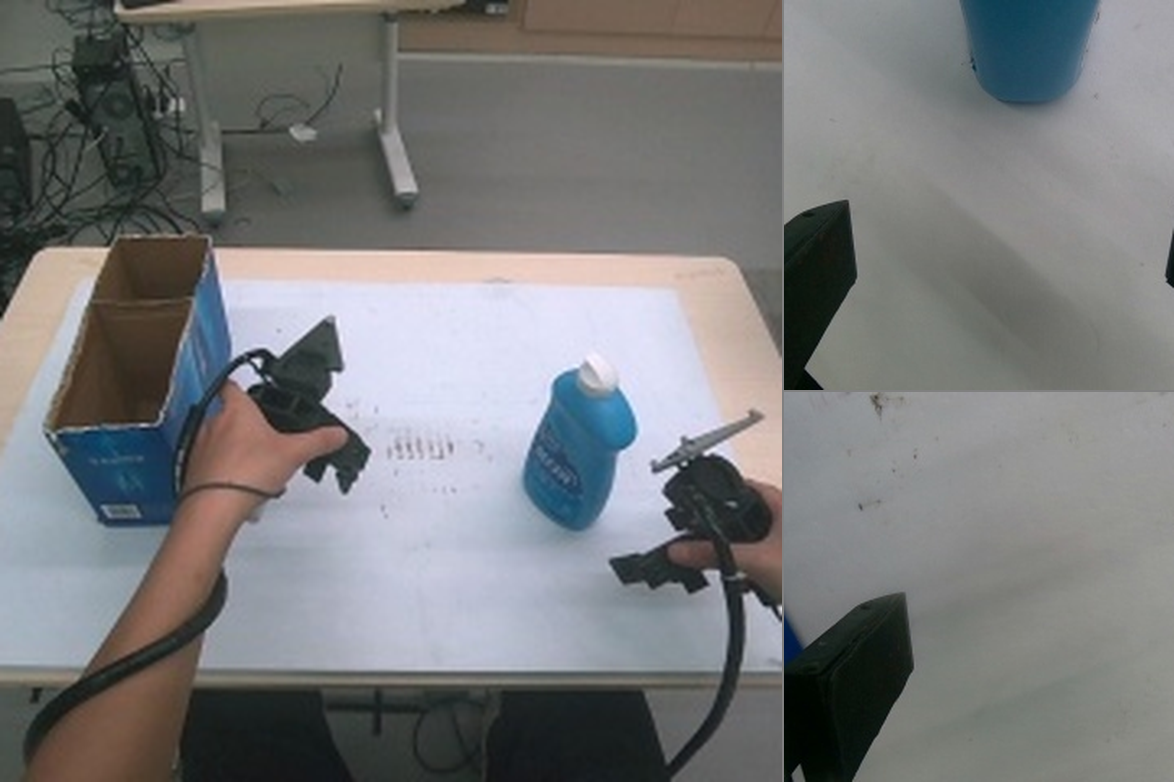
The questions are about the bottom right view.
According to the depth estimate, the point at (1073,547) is 155 mm from the camera.
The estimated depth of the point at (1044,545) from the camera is 156 mm.
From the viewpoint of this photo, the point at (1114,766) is 172 mm away.
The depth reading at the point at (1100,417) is 144 mm.
